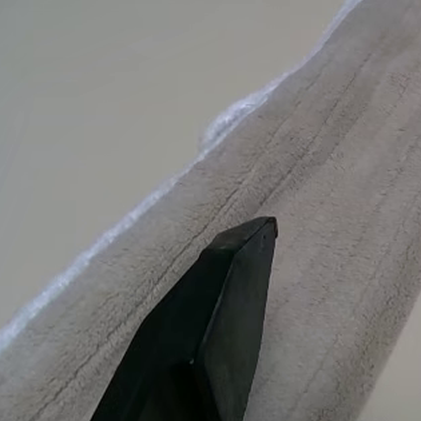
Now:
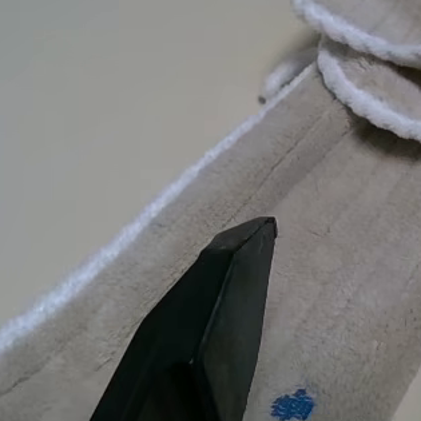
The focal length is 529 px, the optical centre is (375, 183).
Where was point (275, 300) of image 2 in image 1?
hidden
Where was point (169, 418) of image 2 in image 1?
on the gripper
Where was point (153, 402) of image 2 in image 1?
on the gripper
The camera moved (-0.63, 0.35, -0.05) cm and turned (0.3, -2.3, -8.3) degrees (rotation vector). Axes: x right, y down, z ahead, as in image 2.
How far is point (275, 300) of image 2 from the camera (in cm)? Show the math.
In image 1: hidden, so can't triangulate
Estimated depth ≈ 18.5 cm
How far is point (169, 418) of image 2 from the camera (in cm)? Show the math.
In image 1: it moves with the camera, so can't triangulate
Estimated depth ≈ 7.3 cm
